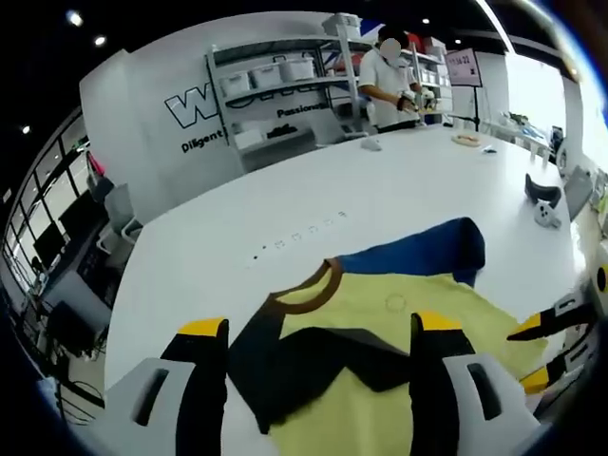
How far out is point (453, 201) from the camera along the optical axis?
0.439 meters

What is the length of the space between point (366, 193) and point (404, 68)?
4.214ft

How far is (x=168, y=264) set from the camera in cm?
45.6

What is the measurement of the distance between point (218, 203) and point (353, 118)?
2.144 m

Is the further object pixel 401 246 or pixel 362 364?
pixel 401 246

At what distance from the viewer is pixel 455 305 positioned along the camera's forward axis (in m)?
0.229

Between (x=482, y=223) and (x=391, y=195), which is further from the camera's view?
(x=391, y=195)

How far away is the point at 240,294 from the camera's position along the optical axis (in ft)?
1.125

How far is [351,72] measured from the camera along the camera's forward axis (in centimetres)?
181.7

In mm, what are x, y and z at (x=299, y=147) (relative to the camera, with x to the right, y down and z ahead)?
(-100, -893, 2133)

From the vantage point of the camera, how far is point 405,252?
342mm

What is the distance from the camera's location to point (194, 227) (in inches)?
23.41

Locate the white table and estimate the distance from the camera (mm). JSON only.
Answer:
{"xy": [285, 204], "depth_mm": 581}

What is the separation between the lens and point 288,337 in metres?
0.249

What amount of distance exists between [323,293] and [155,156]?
2534 millimetres

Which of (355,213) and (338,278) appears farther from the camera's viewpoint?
(355,213)

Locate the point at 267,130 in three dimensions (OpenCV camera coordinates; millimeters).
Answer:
(-448, -1054, 1983)

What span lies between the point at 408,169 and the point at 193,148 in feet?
7.722
